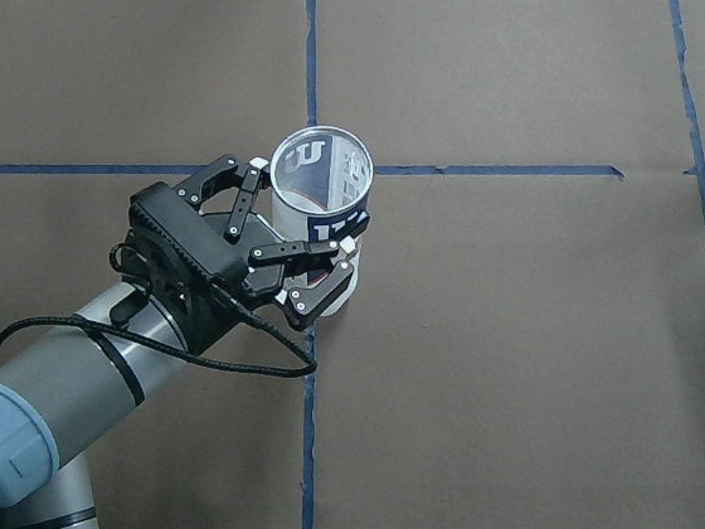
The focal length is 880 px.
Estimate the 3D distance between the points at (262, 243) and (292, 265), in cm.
3.0
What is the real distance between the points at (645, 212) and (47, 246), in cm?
59.6
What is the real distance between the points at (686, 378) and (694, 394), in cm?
1.6
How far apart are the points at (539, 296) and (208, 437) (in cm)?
34.2
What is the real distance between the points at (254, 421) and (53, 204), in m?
0.303
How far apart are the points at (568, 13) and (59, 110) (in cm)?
56.1
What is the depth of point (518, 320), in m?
0.845
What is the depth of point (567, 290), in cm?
85.6
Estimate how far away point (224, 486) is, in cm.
78.7
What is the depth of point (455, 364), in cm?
82.7
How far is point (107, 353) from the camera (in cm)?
55.7
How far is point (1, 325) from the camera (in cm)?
83.1
